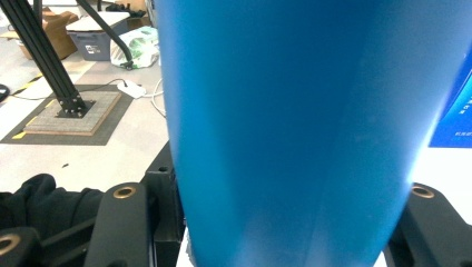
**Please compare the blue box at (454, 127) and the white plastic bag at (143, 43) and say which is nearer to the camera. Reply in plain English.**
I'd say the blue box.

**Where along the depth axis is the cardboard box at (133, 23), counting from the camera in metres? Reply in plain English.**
That's 2.338 m.

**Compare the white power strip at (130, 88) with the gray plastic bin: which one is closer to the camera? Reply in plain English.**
The white power strip sits closer.

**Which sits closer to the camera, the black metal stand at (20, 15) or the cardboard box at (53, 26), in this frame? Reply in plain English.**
The nearer one is the black metal stand.

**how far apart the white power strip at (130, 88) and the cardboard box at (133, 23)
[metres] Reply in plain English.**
approx 0.971 m

